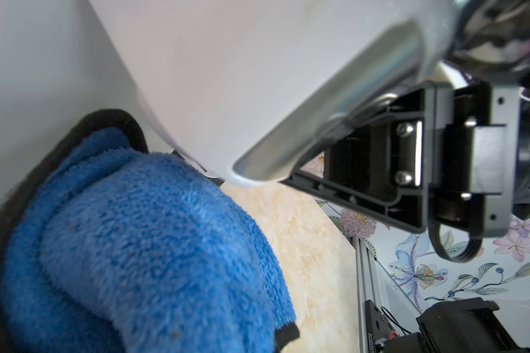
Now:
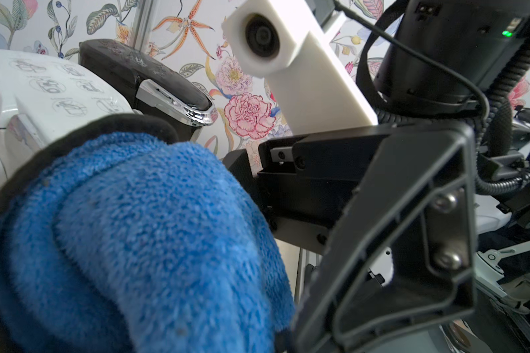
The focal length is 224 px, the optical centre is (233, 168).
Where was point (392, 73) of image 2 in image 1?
moved
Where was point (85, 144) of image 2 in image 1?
moved
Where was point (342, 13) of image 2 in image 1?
moved
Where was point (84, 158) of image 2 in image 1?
moved
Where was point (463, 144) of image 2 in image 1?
moved
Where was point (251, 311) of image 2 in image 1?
on the gripper
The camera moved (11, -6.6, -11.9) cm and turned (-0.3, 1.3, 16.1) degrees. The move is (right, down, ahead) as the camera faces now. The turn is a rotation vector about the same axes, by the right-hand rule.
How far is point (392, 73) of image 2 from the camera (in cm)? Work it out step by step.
Match in image 1: it moved, so can't triangulate
Depth ≈ 14.8 cm
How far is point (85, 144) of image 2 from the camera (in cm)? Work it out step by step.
Match in image 1: it moved, so can't triangulate
Depth ≈ 6.7 cm
